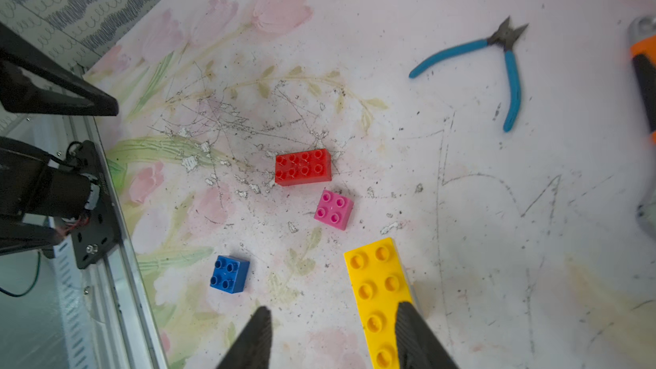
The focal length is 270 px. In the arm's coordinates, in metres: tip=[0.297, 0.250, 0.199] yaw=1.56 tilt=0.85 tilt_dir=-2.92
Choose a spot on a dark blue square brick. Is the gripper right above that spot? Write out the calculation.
Dark blue square brick: at (229, 276)
Going straight down, the gripper lands at: (361, 302)
Gap right in the picture ≈ -0.162 m
Gap up in the picture ≈ 0.012 m
Picture right, in the arm's axes = (cos(yaw), sin(yaw)) = (cos(1.56), sin(1.56)) = (0.011, 1.000)
Picture up, in the arm's axes = (-sin(yaw), cos(yaw)) = (-1.000, 0.011)
Move = gap right * picture right + gap up * picture up = -0.162 * (0.011, 1.000) + 0.012 * (-1.000, 0.011) = (-0.014, -0.162) m
Goal = tip + move = (0.297, 0.250) + (-0.014, -0.162) = (0.283, 0.088) m
Length of the move = sqrt((-0.014)^2 + (-0.162)^2) = 0.163 m
Lined up (within 0.02 m)? 0.163 >= 0.02, so no
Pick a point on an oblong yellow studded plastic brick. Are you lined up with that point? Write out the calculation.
Oblong yellow studded plastic brick: at (375, 270)
Going straight down, the gripper lands at: (361, 302)
Gap right in the picture ≈ 0.009 m
Gap up in the picture ≈ 0.017 m
Picture right, in the arm's axes = (cos(yaw), sin(yaw)) = (cos(1.56), sin(1.56)) = (0.011, 1.000)
Picture up, in the arm's axes = (-sin(yaw), cos(yaw)) = (-1.000, 0.011)
Move = gap right * picture right + gap up * picture up = 0.009 * (0.011, 1.000) + 0.017 * (-1.000, 0.011) = (-0.017, 0.009) m
Goal = tip + move = (0.297, 0.250) + (-0.017, 0.009) = (0.280, 0.259) m
Length of the move = sqrt((-0.017)^2 + 0.009^2) = 0.019 m
Lined up (within 0.02 m)? 0.019 < 0.02, so yes
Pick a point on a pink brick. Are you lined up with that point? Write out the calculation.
Pink brick: at (335, 206)
Going straight down, the gripper lands at: (361, 302)
Gap right in the picture ≈ -0.040 m
Gap up in the picture ≈ 0.078 m
Picture right, in the arm's axes = (cos(yaw), sin(yaw)) = (cos(1.56), sin(1.56)) = (0.011, 1.000)
Picture up, in the arm's axes = (-sin(yaw), cos(yaw)) = (-1.000, 0.011)
Move = gap right * picture right + gap up * picture up = -0.040 * (0.011, 1.000) + 0.078 * (-1.000, 0.011) = (-0.078, -0.039) m
Goal = tip + move = (0.297, 0.250) + (-0.078, -0.039) = (0.219, 0.211) m
Length of the move = sqrt((-0.078)^2 + (-0.039)^2) = 0.087 m
Lined up (within 0.02 m)? 0.087 >= 0.02, so no
